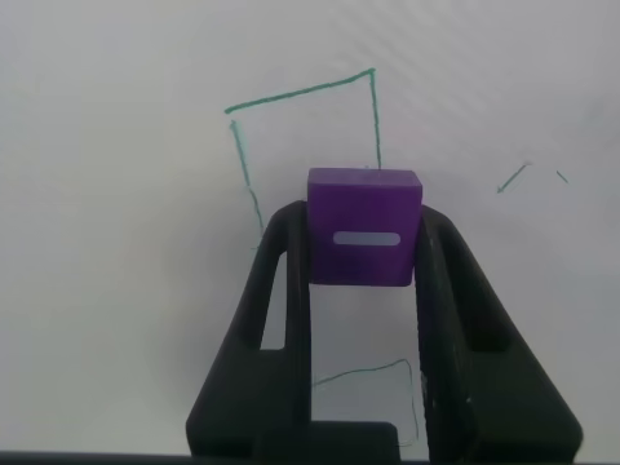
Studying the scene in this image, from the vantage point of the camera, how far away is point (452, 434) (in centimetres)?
7.2

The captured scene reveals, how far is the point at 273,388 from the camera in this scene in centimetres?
7.2

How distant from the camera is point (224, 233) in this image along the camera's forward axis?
0.476 feet

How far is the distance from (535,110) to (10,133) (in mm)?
163

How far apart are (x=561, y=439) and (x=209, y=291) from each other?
4.71 inches

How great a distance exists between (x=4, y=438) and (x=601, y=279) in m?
0.252

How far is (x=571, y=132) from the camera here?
13.3cm

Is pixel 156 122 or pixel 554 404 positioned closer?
pixel 554 404

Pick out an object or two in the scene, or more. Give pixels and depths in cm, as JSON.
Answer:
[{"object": "purple block", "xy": [363, 226], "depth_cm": 10.9}]

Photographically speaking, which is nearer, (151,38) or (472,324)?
(472,324)

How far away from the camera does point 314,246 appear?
0.370 ft

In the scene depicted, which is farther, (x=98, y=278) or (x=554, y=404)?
(x=98, y=278)

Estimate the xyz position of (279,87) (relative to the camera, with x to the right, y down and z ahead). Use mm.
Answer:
(-9, -43, 126)

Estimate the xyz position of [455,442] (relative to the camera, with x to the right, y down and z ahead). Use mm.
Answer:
(25, 36, 70)

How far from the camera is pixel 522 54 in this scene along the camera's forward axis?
0.124 metres

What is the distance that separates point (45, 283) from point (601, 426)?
0.799ft

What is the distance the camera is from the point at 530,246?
0.149 meters

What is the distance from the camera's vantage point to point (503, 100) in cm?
12.9
